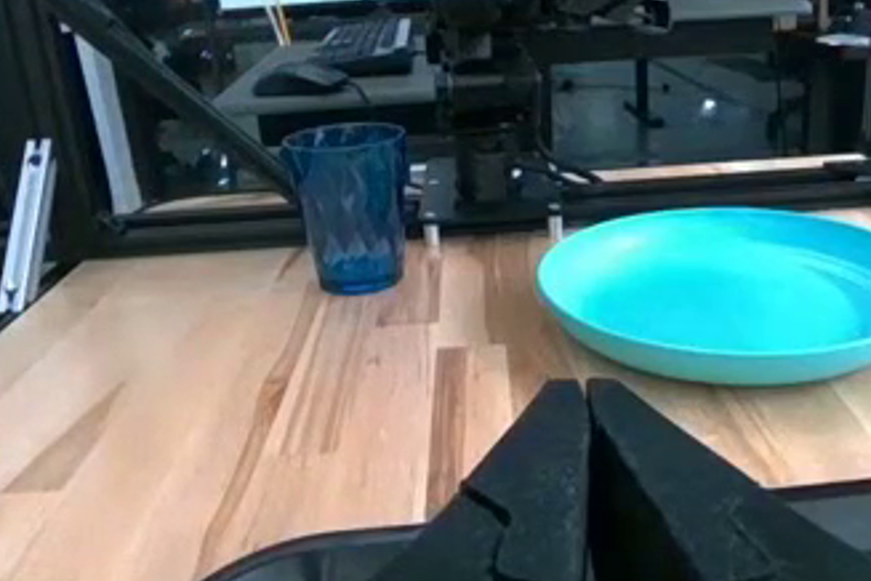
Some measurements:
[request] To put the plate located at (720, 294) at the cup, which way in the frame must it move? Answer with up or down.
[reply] Up.
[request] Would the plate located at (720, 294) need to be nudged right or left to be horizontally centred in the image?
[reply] Left.
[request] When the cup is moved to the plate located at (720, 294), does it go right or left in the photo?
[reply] Right.
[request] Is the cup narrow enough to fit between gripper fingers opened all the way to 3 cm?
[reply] No.
